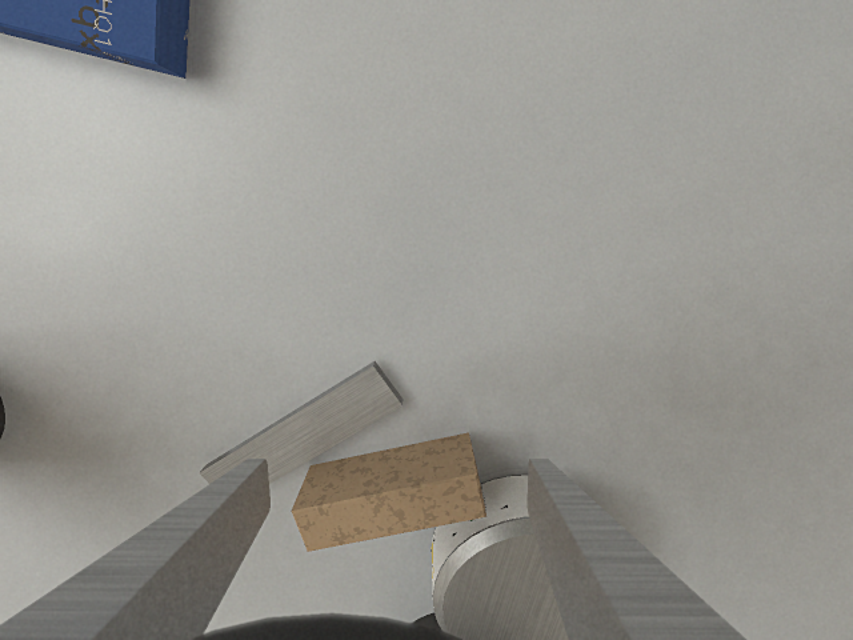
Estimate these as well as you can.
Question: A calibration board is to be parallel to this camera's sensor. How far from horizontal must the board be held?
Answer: around 17 deg

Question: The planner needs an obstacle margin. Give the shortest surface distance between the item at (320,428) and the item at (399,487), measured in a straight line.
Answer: around 0.2 in

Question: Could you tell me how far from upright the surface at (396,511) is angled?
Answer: around 90 deg

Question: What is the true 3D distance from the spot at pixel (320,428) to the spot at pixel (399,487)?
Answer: around 1.7 in

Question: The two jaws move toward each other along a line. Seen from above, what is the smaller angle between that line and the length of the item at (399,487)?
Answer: around 13 deg

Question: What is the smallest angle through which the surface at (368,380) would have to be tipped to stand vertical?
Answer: around 89 deg

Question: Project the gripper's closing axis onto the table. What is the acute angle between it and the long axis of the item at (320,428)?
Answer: around 32 deg

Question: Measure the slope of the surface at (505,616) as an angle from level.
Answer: around 0 deg

